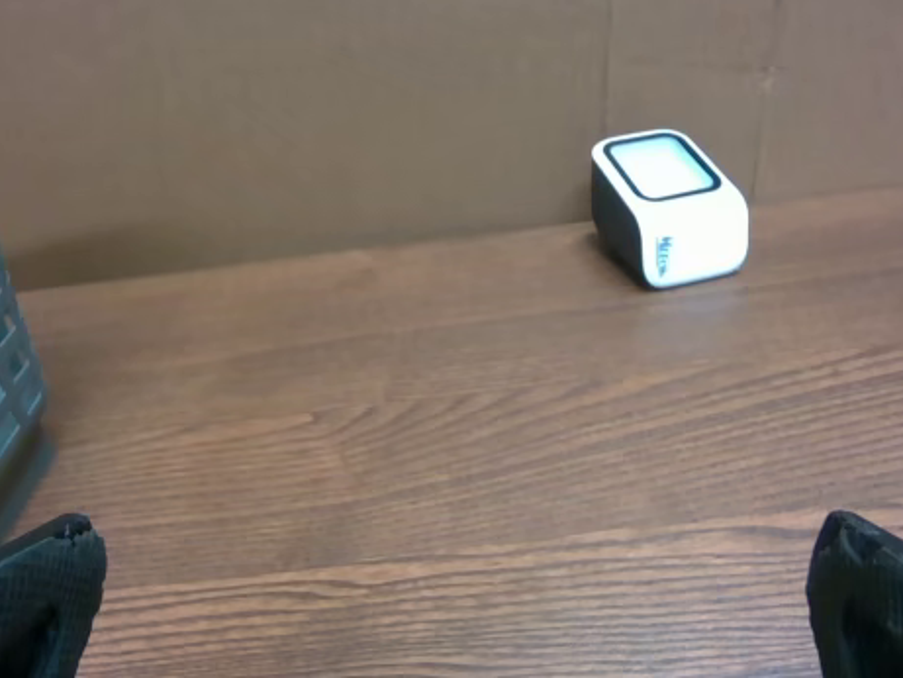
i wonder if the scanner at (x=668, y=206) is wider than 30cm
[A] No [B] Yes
[A]
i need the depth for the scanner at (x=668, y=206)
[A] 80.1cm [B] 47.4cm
[B]
